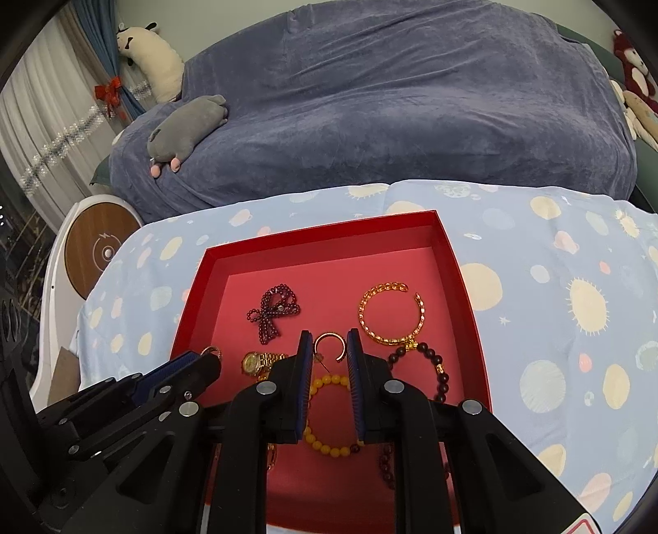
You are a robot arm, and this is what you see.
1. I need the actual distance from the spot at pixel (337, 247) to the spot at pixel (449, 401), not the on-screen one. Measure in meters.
Straight line: 0.174 meters.
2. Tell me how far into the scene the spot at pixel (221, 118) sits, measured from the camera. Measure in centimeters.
About 94.9 centimeters from the camera.
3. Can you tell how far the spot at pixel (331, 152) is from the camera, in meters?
About 0.676 meters.
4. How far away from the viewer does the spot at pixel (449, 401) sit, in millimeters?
That's 158 millimeters.
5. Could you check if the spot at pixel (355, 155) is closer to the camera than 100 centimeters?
yes
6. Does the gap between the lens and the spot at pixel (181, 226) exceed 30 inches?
no
